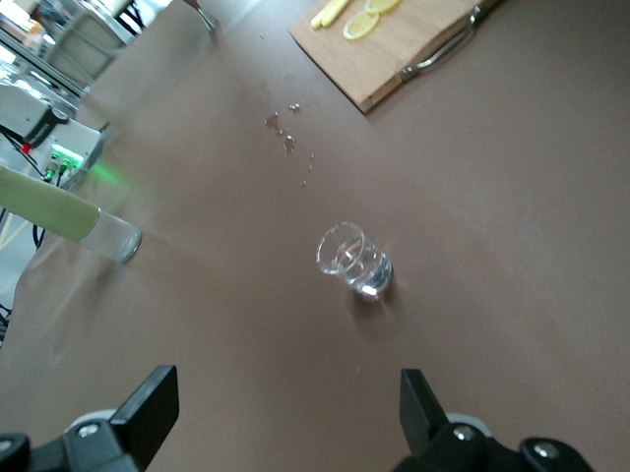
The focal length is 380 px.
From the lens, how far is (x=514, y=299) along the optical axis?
0.933ft

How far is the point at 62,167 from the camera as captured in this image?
3.495ft

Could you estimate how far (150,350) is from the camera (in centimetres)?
51.6

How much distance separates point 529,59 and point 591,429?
0.335 m

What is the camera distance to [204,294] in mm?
505

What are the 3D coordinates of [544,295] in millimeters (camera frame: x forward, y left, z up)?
(274, -165, -42)

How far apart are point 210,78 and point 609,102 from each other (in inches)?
30.27

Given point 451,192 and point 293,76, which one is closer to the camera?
point 451,192

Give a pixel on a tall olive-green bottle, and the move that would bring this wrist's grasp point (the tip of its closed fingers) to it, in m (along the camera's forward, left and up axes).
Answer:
[59,211], offset (0.429, 0.394, 0.100)

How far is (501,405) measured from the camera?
25.8 centimetres

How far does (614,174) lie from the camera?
0.284 m

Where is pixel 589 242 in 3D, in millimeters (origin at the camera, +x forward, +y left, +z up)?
(273, -197, -3)

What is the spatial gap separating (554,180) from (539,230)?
47mm

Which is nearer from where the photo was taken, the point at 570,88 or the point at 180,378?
the point at 570,88

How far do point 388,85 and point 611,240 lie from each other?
0.301m

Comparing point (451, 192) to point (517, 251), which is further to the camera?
point (451, 192)

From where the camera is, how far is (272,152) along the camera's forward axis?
0.568 meters

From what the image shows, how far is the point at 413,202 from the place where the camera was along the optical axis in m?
0.380

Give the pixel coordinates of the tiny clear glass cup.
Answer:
(353,262)

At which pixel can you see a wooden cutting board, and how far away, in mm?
(414, 40), 466 mm
